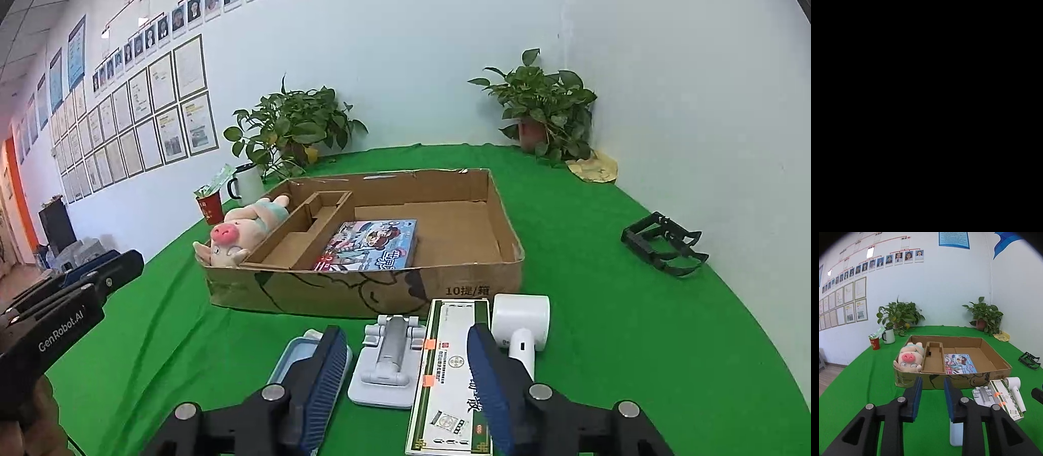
the plush pig located at (909, 359) camera distance (metres)	0.30
depth to the white mug located at (889, 335) (metres)	0.64
far object the picture book located at (959, 364) vs the shallow cardboard box located at (966, 380)	picture book
the spot at pixel (962, 279) distance to camera (metres)	0.94
depth to the cardboard divider located at (934, 359) (metres)	0.38
the spot at pixel (878, 386) distance from viewpoint (metres)	0.30
the red cup located at (875, 343) range from camera (metres)	0.56
nearest to cam (the spot at pixel (1014, 374)|the spot at pixel (945, 325))	spot at pixel (1014, 374)
